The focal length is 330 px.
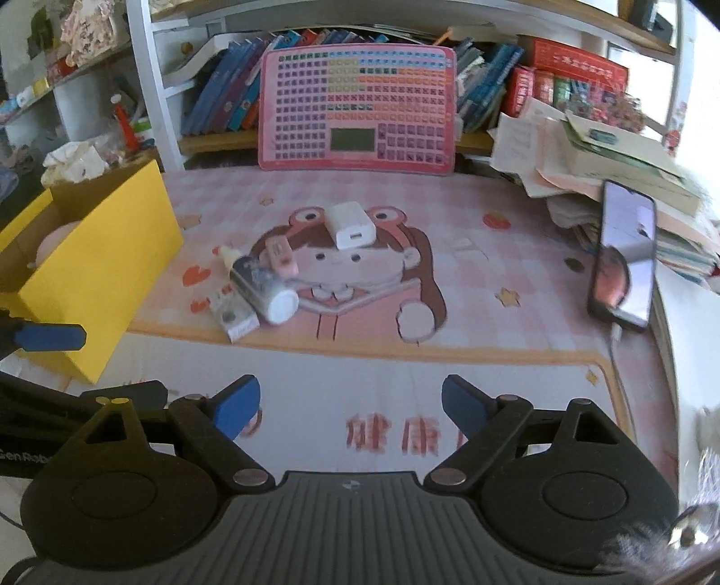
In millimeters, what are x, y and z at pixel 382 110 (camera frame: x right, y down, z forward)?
(55, -292, 460)

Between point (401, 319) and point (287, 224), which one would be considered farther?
point (287, 224)

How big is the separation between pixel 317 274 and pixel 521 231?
0.257 meters

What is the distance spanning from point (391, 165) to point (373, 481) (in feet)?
1.645

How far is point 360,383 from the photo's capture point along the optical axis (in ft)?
0.800

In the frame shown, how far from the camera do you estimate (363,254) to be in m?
0.352

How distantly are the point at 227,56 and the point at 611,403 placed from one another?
0.762 m

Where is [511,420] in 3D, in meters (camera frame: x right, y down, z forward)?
(0.042, 0.031, 0.076)

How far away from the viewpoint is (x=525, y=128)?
16.28 inches

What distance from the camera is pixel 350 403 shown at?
0.763 feet

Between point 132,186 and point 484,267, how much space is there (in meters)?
0.372

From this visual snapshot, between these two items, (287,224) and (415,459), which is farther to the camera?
(287,224)

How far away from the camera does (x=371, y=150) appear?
0.487 m

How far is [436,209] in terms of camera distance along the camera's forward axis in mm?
411

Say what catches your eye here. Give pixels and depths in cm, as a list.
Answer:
- pink keyboard board (358, 109): 46.5 cm
- white charger (349, 225): 34.4 cm

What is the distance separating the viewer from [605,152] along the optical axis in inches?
11.21

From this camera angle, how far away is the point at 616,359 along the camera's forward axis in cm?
23.3
